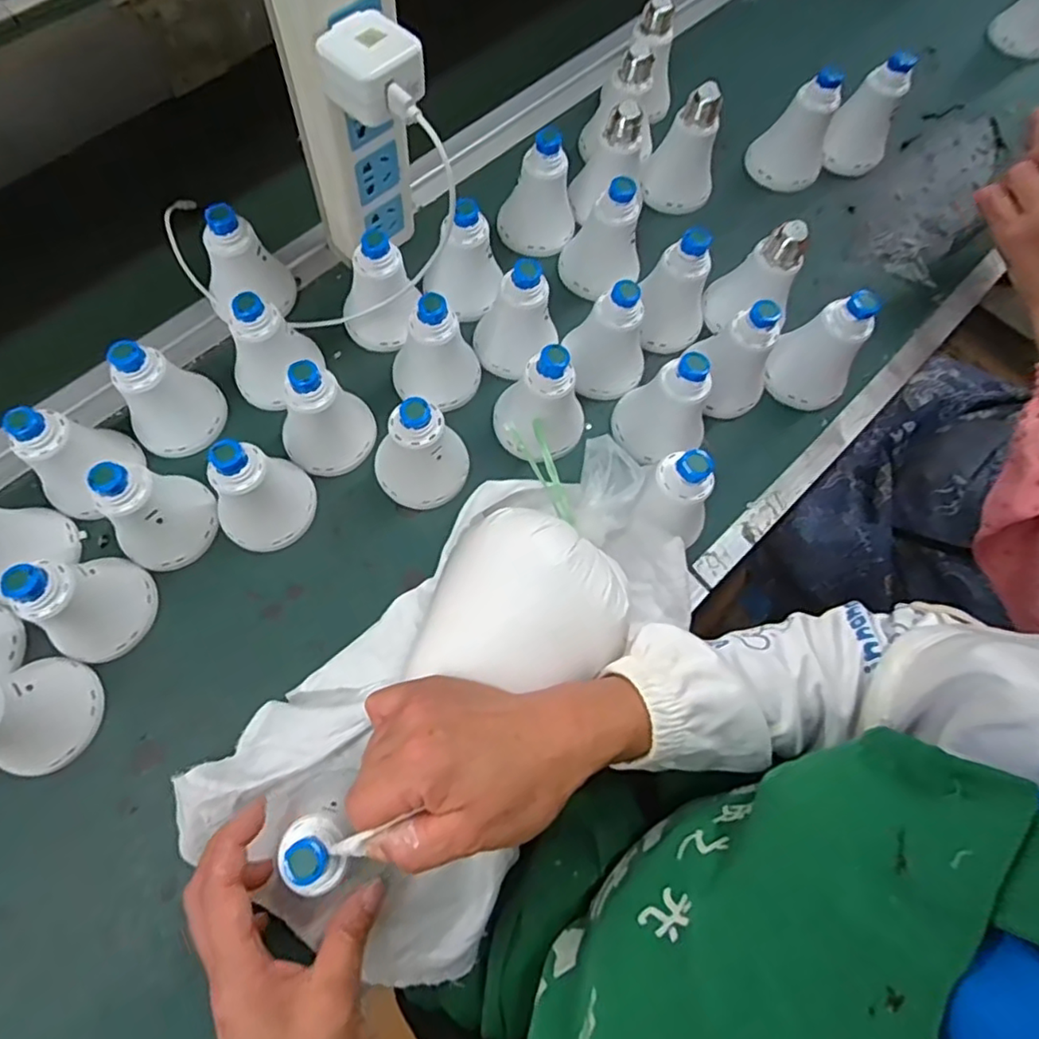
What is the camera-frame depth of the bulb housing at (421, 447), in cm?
39.8
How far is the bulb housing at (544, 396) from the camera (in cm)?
40.8
